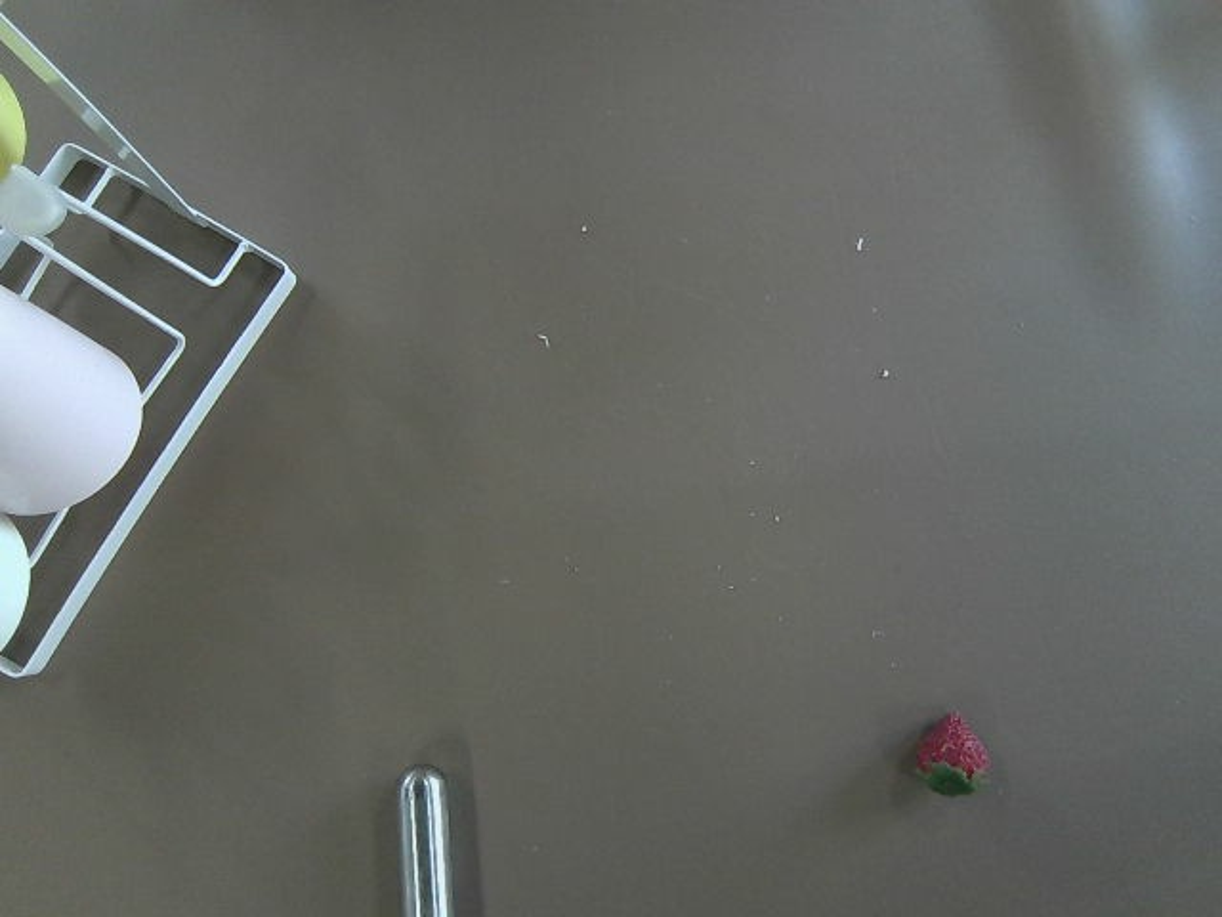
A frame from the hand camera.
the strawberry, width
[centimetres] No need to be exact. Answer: about 3 cm
